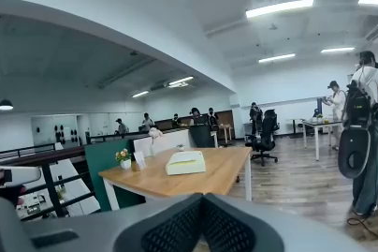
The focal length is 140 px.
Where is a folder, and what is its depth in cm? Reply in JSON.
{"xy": [185, 162], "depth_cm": 84.8}
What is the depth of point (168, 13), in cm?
202.7
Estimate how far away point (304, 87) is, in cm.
481.6
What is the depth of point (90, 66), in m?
3.908
